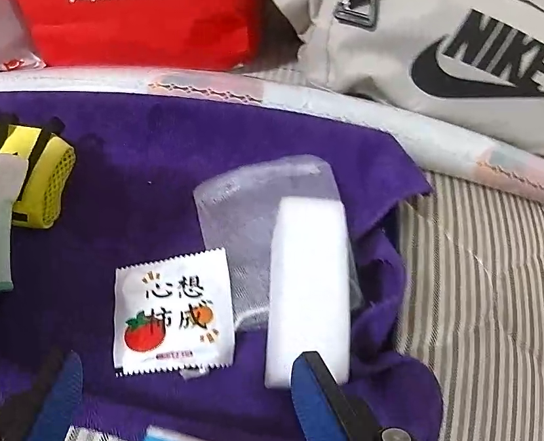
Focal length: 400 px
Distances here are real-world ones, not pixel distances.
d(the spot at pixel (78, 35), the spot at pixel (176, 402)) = 13.2 in.
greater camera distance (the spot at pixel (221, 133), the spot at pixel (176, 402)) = The spot at pixel (221, 133).
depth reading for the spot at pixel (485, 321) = 8.9 in.
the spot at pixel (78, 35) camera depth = 12.8 in.
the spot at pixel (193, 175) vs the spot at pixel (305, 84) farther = The spot at pixel (305, 84).
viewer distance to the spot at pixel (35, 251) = 8.7 in.
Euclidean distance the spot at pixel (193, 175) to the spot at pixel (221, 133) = 1.4 in.
